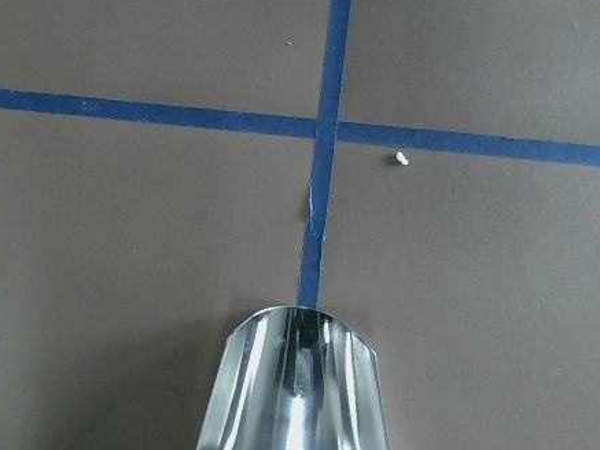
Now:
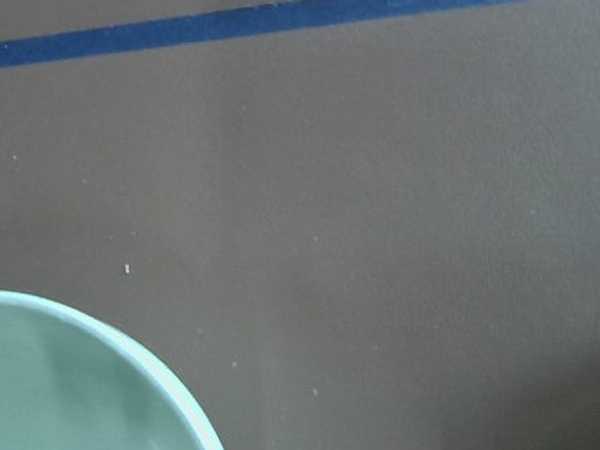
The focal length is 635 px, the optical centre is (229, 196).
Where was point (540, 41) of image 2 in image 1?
[160, 151]
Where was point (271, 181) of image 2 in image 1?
out of view
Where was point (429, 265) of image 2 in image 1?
[73, 271]
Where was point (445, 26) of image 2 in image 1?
[110, 129]
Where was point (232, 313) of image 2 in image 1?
out of view
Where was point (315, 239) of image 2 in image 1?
[12, 245]
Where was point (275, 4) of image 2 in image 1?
[12, 90]
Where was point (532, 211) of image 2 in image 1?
[134, 250]
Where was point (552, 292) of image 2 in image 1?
[135, 297]
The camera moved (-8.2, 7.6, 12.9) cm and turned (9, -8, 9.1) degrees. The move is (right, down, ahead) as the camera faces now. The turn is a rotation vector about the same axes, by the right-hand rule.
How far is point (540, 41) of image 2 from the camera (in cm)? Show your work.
In image 1: (160, 151)
Lens distortion: small
Corrected for the turn = (160, 151) rotated by (-9, 8, -9.1) degrees = (250, 255)
Disparity in x = 250 − 540 = -290 px
Pixels from centre = 250 − 229 = 21 px
Depth = (focal length × move right − pixels from centre × move ahead) / disparity = (635 × (-8.2) − 21 × 12.9) / (-290) = (-5207 − 270.9) / (-290) = -5477.9 / (-290) = 18.9 cm
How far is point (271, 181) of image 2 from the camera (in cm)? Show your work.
In image 1: out of view, so can't triangulate
Depth ≈ 20.2 cm
